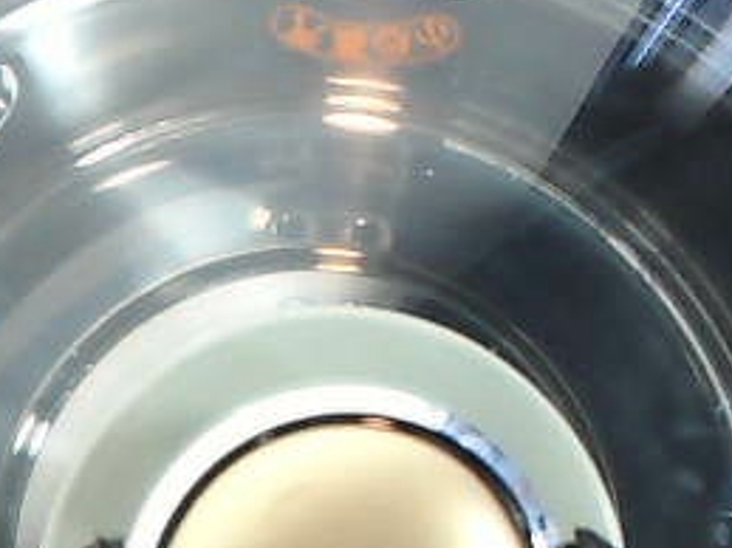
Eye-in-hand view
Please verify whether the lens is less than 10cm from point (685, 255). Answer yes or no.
No
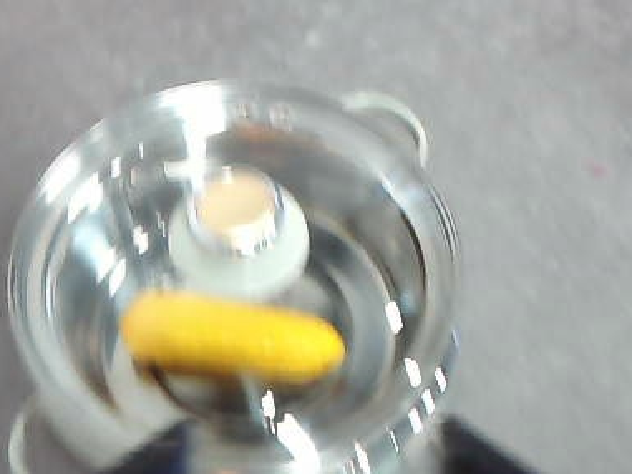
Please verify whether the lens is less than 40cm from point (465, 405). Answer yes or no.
No
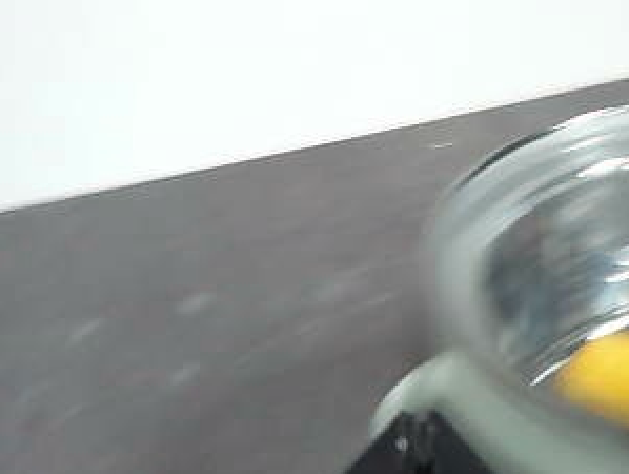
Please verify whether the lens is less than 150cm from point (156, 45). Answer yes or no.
Yes
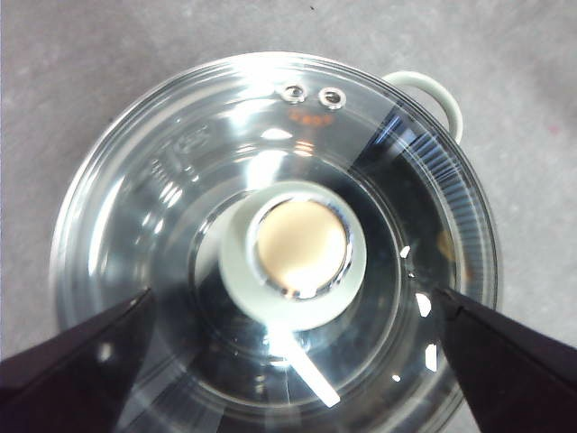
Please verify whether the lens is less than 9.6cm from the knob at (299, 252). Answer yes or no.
No
